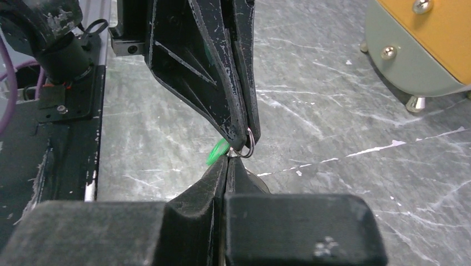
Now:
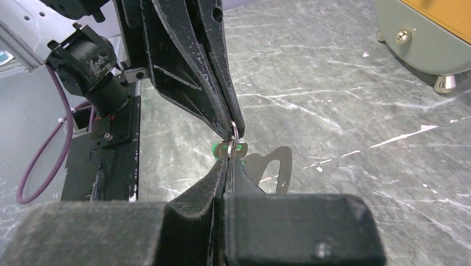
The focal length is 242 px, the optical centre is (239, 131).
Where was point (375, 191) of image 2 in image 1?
hidden
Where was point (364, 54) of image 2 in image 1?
[347, 62]
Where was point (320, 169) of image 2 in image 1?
[300, 173]
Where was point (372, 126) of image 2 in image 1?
[351, 135]
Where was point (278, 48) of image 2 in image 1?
[265, 39]
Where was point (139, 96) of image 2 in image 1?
[104, 66]
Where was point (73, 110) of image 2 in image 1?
[15, 70]
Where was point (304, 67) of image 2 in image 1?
[290, 65]
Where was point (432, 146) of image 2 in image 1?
[400, 161]
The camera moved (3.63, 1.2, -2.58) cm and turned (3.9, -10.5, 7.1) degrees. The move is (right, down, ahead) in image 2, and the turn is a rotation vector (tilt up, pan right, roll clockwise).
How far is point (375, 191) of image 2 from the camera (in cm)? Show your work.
Match in image 1: hidden, so can't triangulate
Depth: about 29.1 cm
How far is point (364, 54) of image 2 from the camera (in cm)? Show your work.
Match in image 1: (347, 62)
Lens distortion: small
With the camera's turn undone = (347, 62) rotated by (-3.9, 10.5, -7.1) degrees = (393, 57)
Shift in x = 393 - 364 = 29 px
Pixels from centre = 393 - 239 = 154 px
Depth = (focal length * move right - pixels from centre * move ahead) / shift = (242 * 3.63 - 154 * (-2.58)) / 29 = (878.46 - (-397.32)) / 29 = 1275.78 / 29 = 44.0 cm
